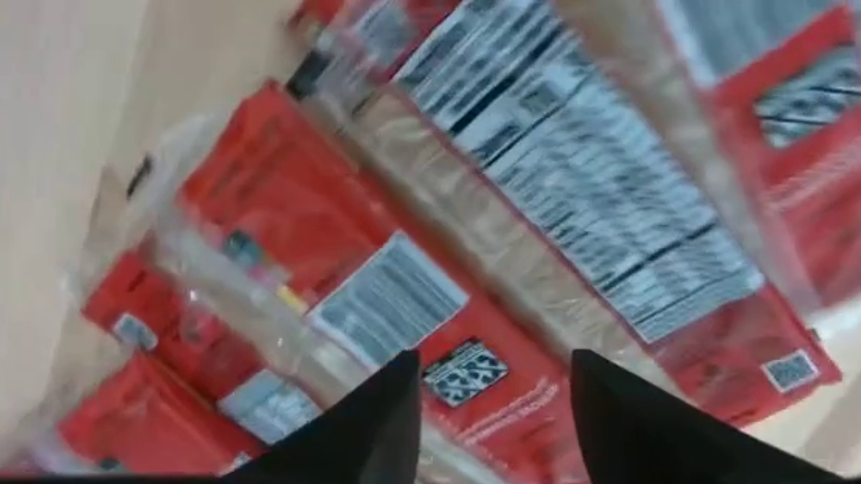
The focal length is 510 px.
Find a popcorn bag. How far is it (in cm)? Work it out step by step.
Pixel: (508, 140)
Edge pixels: (485, 277), (644, 118)
Size in pixels = sqrt((644 - 485)^2 + (277 - 118)^2) = 225 px
Physical size: about 5.8 cm
Distance from the camera = focal length * physical size / size in pixels = 510 * 5.8 / 225 = 13.1 cm
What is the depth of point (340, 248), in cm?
13.5
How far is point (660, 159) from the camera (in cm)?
12.4
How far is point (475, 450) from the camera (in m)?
0.175
